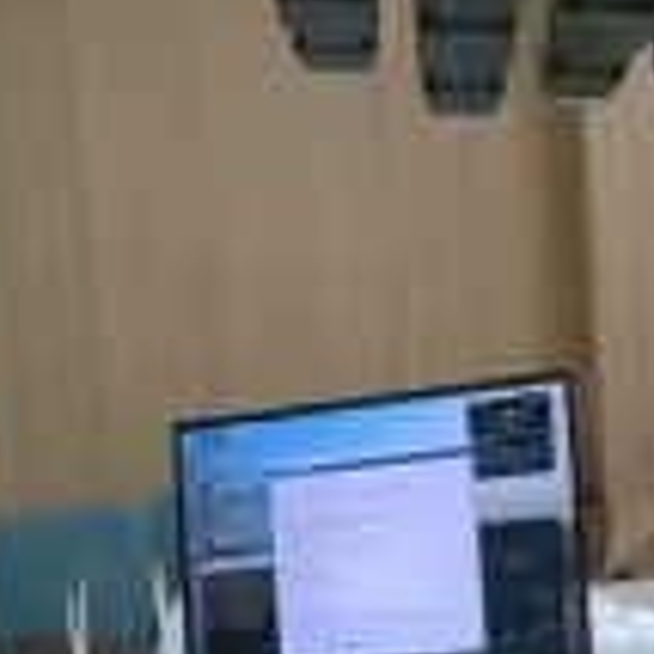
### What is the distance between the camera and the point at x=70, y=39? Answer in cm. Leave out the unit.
275.3

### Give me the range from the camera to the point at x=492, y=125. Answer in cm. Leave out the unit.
264.1

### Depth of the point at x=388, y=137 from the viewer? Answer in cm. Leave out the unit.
267.1

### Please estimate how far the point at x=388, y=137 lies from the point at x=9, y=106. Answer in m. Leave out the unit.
1.182

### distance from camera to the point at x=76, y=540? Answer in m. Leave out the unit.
2.528

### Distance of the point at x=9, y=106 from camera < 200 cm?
No

